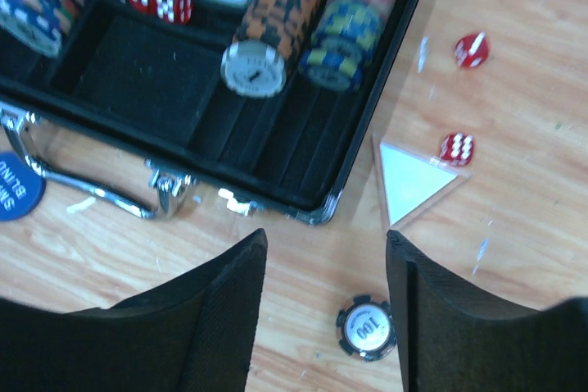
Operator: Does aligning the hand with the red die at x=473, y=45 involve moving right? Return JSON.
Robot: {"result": true}
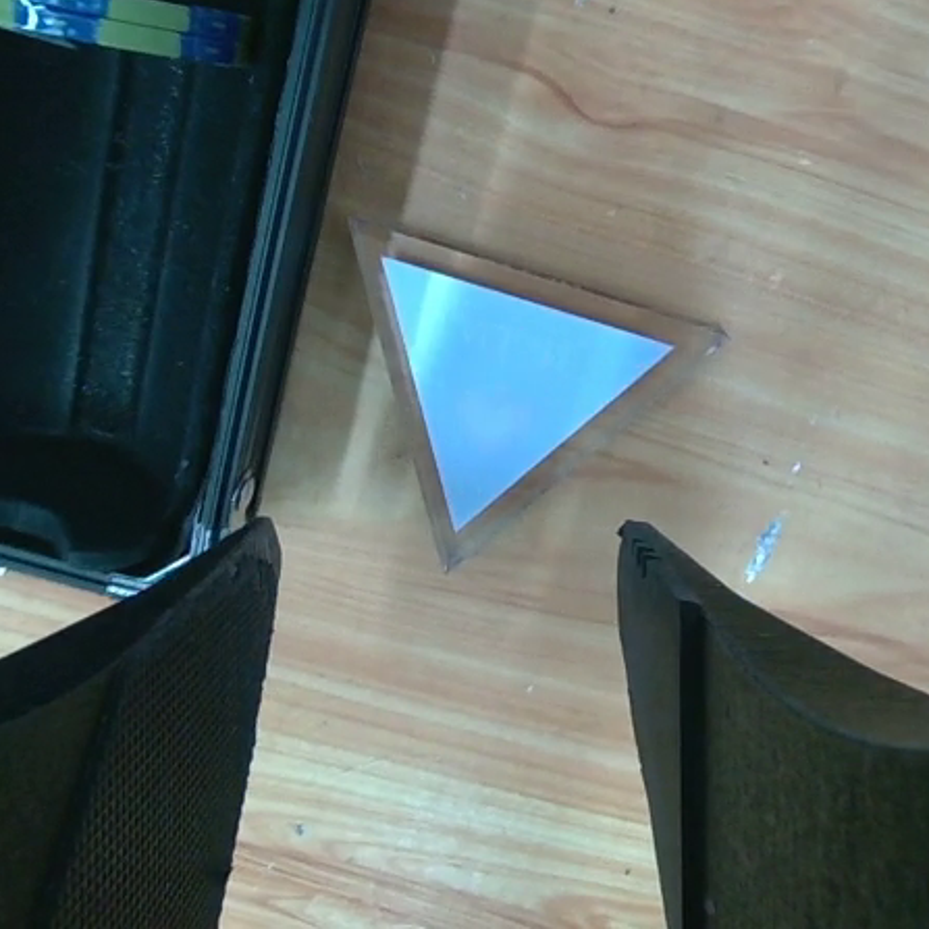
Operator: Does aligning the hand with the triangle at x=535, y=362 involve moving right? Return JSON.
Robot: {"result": true}
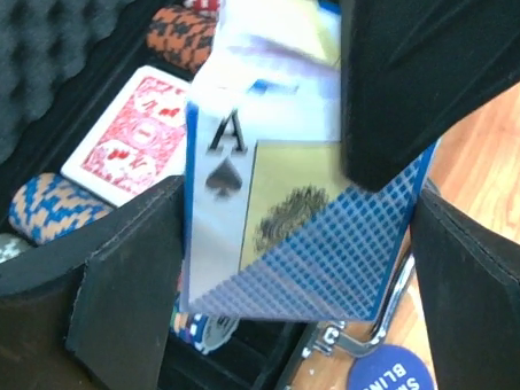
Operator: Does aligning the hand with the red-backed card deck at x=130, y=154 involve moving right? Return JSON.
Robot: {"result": false}
